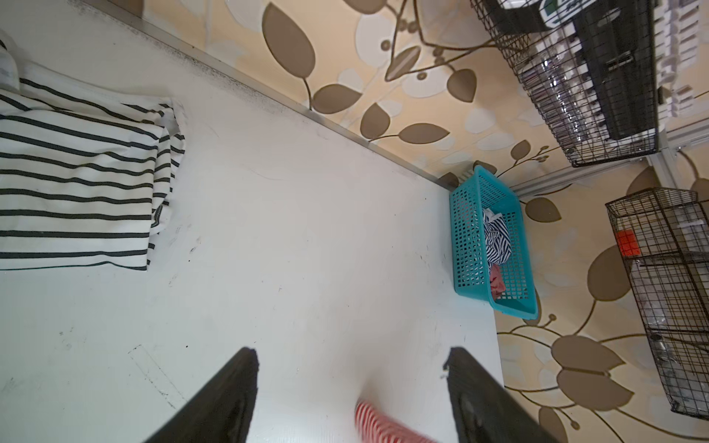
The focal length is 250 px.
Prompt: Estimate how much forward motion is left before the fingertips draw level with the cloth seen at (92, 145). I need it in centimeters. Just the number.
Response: 21.6

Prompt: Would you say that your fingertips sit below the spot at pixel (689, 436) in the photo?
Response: no

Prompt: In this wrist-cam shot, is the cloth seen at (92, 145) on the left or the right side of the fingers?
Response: left

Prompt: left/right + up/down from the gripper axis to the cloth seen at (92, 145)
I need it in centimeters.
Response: left: 27.9, up: 3.6

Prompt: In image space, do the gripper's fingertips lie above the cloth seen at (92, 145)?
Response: no

